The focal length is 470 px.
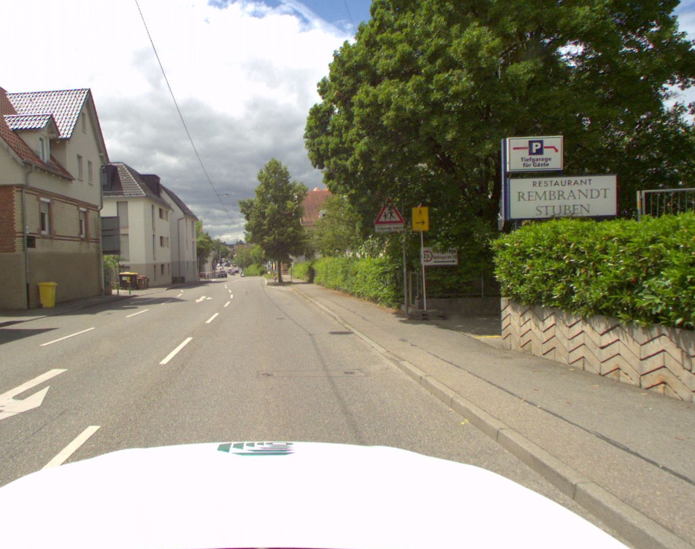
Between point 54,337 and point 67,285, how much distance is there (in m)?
13.0

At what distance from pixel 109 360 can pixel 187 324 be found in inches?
200

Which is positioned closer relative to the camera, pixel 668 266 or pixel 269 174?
pixel 668 266

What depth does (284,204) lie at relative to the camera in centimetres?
4093

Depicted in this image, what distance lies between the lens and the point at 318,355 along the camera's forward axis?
822 centimetres

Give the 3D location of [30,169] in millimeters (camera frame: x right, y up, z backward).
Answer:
(-13179, 4342, -16962)

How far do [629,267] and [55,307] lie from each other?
764 inches

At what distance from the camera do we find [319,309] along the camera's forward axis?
16928 millimetres

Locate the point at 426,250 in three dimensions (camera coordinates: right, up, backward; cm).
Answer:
(195, 65, -1327)

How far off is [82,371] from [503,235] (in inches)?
278

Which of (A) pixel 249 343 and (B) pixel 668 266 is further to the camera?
(A) pixel 249 343

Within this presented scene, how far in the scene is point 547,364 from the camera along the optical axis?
7069 millimetres

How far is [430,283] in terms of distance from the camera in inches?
534

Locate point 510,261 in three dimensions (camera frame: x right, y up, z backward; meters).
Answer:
(2.42, 0.21, -8.01)

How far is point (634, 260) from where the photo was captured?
5794mm

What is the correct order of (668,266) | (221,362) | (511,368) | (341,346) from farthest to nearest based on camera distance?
(341,346) > (221,362) > (511,368) > (668,266)

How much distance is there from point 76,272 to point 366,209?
655 inches

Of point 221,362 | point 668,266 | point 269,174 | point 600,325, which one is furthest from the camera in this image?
point 269,174

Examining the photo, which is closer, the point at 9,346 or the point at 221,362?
the point at 221,362

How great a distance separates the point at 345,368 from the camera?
7.19 m

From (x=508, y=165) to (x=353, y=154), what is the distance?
13.2ft

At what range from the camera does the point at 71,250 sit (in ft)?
69.8

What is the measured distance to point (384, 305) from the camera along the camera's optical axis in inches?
647
